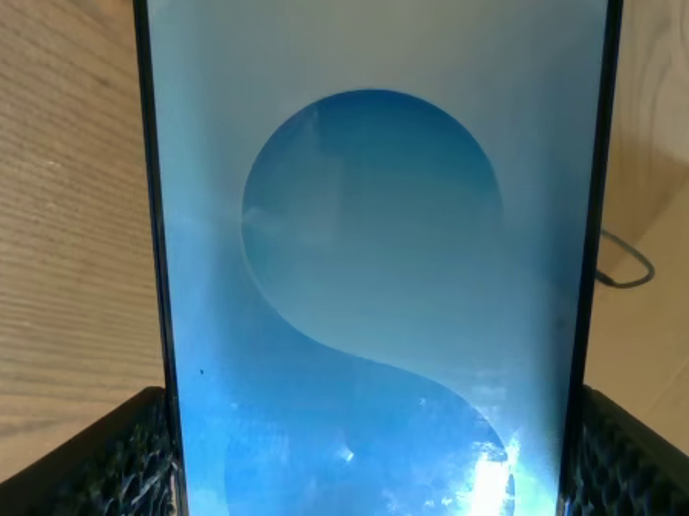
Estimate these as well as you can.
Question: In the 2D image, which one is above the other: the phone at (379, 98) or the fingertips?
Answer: The phone at (379, 98).

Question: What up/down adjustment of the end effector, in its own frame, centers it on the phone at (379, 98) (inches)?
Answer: 2.3 up

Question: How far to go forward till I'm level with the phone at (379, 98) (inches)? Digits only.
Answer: 0.4

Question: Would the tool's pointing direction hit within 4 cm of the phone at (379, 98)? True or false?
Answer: False.

